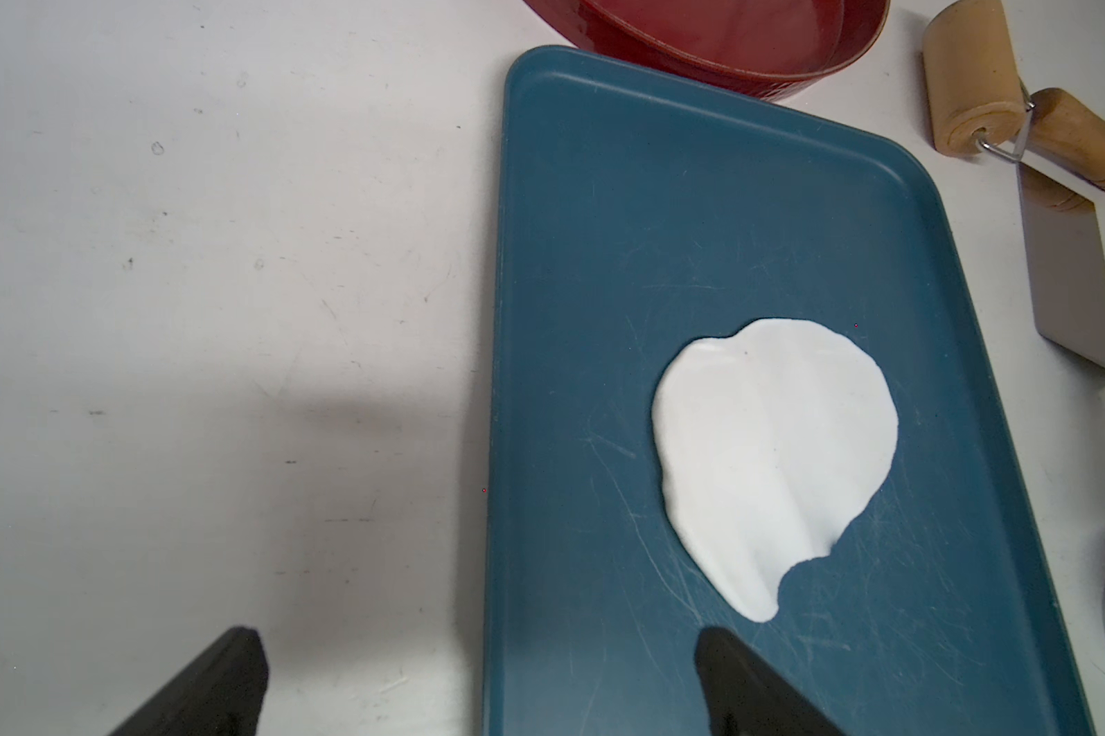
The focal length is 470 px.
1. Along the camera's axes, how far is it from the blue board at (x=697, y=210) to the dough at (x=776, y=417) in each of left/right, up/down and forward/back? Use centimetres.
right 2.2, then down 9.6, then back 2.9
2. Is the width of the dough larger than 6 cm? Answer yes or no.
Yes.
